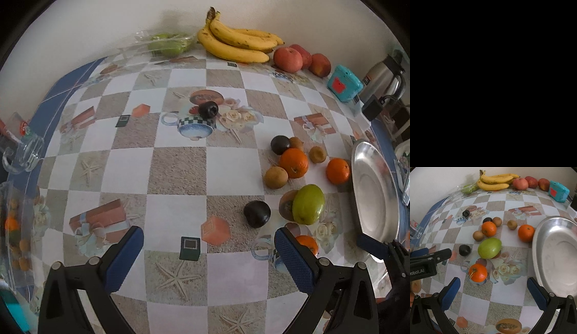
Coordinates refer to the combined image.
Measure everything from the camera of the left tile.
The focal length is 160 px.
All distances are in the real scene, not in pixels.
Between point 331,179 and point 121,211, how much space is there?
0.28m

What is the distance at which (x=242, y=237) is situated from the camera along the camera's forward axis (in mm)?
157

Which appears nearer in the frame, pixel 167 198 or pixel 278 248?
pixel 278 248

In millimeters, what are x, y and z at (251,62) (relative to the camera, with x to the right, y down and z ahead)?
(99, -269, 274)

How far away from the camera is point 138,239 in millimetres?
98

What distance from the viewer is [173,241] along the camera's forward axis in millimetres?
152

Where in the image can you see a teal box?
(344, 82)

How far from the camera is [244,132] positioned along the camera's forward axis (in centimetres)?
20.5

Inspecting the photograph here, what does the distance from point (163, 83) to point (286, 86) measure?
0.24m

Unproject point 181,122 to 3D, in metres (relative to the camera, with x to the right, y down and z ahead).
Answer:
(-0.037, -0.082, 0.206)

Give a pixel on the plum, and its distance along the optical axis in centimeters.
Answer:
(257,213), 14.7 centimeters

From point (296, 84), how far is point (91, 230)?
45.4cm

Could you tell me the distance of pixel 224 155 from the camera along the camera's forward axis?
0.19 meters

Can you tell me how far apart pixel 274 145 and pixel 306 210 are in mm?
89

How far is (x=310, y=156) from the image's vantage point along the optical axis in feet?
0.63

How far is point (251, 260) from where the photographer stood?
0.15 m

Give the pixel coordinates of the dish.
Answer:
[368,164]

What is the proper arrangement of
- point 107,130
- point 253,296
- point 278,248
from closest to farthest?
point 278,248, point 253,296, point 107,130

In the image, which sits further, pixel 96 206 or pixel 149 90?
pixel 149 90

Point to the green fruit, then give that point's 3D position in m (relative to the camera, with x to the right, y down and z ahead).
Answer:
(308, 204), at (0.106, 0.024, 0.140)

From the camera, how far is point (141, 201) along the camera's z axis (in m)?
0.17
